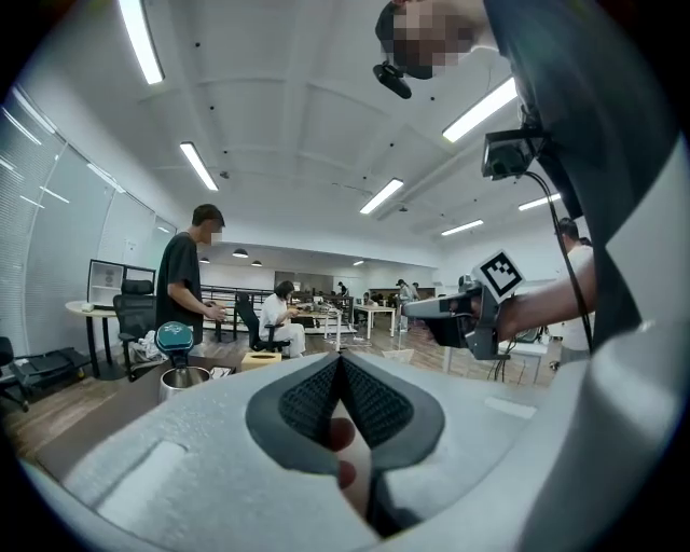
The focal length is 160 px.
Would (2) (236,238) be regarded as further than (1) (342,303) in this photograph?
No

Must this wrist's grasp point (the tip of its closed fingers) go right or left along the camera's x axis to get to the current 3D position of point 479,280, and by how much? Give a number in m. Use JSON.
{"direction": "right", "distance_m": 0.189}

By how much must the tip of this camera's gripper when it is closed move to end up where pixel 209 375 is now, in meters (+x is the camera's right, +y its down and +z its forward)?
(-0.271, 0.149, 0.128)

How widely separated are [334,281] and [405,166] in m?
4.21

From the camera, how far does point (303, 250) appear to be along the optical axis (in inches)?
167.21

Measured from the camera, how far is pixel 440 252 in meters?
5.88

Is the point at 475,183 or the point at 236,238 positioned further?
the point at 236,238

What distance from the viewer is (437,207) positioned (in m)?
3.97

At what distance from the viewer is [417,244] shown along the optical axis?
552.6 centimetres

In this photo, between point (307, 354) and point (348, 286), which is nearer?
point (307, 354)

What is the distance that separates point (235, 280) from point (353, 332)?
4485mm

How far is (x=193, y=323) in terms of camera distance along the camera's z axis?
78.1 cm

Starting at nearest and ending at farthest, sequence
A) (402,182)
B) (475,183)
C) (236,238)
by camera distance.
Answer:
1. (402,182)
2. (475,183)
3. (236,238)

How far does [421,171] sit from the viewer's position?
9.618 feet

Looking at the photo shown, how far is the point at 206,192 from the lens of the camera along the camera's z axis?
332.3cm

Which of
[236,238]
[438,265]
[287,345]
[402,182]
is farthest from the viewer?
[438,265]

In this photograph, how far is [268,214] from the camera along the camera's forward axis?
12.869ft

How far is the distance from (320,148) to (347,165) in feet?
2.25

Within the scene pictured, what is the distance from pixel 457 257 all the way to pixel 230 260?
819.3 centimetres

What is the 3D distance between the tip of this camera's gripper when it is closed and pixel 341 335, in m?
4.29

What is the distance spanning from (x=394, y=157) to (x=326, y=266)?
4.02 m

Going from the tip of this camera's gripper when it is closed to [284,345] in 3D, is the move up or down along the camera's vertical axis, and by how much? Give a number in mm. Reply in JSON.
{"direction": "down", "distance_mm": 873}

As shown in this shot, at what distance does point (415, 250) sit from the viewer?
215.29 inches

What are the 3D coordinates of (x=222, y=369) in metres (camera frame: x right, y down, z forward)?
(-0.531, 0.424, 0.566)

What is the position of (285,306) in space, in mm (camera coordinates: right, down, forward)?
(-778, 446, 2127)

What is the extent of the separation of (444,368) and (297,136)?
4032 millimetres

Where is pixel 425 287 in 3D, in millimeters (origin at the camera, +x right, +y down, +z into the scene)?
(3429, 549, 6290)
